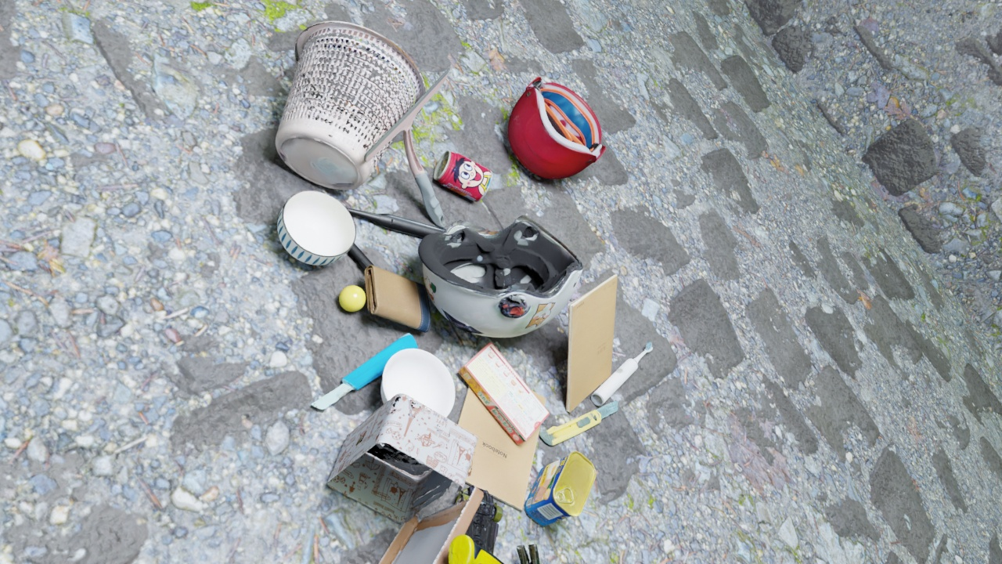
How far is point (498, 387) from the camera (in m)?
1.159
